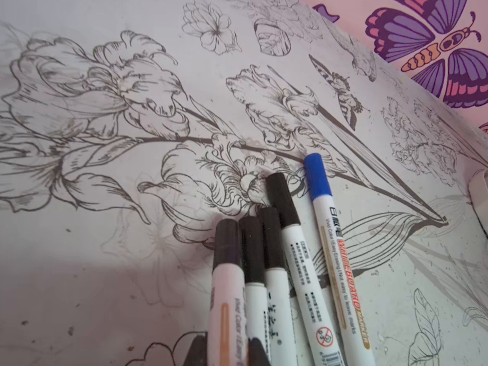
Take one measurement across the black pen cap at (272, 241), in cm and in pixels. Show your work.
Real size ~ 3.3 cm
Edges: (269, 207), (275, 267)
Apparent size = sqrt((275 - 269)**2 + (267 - 207)**2) = 60 px
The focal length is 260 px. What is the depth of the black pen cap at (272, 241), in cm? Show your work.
Distance = focal length * real size / apparent size = 260 * 3.3 / 60 = 14.3 cm
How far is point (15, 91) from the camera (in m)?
0.12
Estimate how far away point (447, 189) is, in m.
0.33
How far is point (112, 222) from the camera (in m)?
0.12
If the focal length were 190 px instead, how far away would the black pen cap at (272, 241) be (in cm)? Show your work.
Distance = focal length * real size / apparent size = 190 * 3.3 / 60 = 10.4 cm
